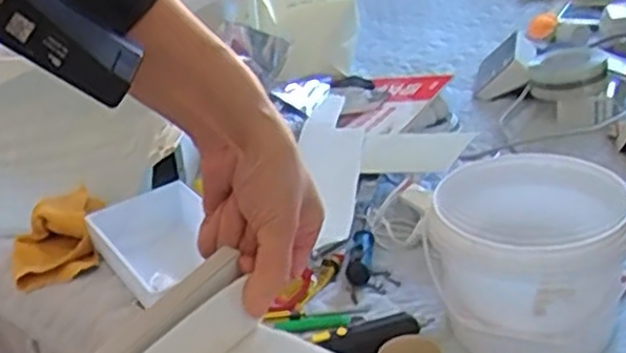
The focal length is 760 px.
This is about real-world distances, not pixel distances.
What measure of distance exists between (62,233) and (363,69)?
0.72 meters

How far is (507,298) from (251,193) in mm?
414

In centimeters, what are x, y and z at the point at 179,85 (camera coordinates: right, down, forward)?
(-7.4, -5.0, 41.6)

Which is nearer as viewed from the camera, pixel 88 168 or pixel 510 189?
pixel 510 189

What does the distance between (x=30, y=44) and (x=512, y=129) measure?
0.98m

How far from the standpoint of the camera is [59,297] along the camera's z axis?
963 millimetres

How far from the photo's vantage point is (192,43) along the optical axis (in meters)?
0.41

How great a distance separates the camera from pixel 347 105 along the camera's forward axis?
4.408ft

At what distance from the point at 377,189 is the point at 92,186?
0.45 metres

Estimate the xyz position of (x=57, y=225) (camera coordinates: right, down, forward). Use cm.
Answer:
(-34.7, 6.6, 102.1)

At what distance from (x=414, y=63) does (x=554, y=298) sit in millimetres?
822

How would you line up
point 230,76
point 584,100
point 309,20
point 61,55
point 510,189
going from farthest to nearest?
point 309,20 → point 584,100 → point 510,189 → point 230,76 → point 61,55

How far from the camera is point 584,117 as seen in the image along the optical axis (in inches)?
48.44

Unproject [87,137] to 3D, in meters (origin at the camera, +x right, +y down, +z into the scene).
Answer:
(-0.378, -0.066, 1.264)

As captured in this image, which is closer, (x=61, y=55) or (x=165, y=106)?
(x=61, y=55)

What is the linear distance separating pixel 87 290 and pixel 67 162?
0.36 metres

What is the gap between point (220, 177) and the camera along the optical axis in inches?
17.19

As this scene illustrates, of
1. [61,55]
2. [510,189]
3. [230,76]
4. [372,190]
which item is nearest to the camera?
[61,55]

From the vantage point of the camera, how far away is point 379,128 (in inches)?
48.23

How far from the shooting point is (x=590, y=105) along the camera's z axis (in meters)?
1.23

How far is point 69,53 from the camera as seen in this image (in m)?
0.36

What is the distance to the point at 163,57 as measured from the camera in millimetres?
414

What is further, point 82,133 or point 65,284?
point 82,133
